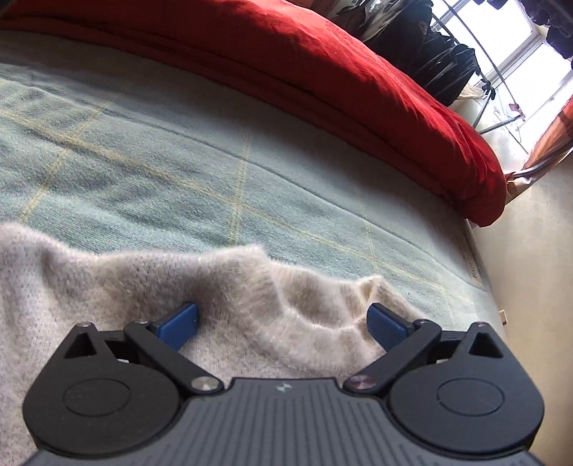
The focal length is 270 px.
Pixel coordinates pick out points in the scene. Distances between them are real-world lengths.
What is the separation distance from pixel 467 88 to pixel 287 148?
2.26m

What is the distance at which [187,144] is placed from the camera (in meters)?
0.22

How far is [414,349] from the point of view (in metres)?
0.07

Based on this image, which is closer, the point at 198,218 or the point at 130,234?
the point at 130,234

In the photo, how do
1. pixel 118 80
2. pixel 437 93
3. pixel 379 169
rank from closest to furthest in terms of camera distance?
pixel 118 80
pixel 379 169
pixel 437 93

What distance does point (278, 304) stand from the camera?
0.16m

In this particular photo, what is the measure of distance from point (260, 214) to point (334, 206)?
3.99 inches

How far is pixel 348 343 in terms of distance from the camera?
181 millimetres

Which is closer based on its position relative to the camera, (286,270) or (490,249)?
(286,270)

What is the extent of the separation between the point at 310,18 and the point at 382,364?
63.7 centimetres

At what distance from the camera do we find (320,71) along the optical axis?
1.092 feet

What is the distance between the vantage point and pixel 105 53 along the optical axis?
0.23 metres

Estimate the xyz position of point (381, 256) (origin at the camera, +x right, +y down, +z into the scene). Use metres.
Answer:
(0.110, 0.017, 0.288)

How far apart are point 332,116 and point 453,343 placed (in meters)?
0.39

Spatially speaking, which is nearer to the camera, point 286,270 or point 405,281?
point 286,270

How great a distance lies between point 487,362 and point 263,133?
0.30 metres

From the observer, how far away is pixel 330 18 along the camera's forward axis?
3.744 ft

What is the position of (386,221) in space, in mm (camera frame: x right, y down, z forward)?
(137, -27, 339)

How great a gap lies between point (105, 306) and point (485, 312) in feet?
2.05

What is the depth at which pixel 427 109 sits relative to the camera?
477 millimetres

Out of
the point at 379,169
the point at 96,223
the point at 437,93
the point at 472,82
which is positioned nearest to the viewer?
the point at 96,223

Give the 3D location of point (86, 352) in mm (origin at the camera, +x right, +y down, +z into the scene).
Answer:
(-69, 39, 69)

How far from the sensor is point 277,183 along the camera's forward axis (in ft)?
0.85
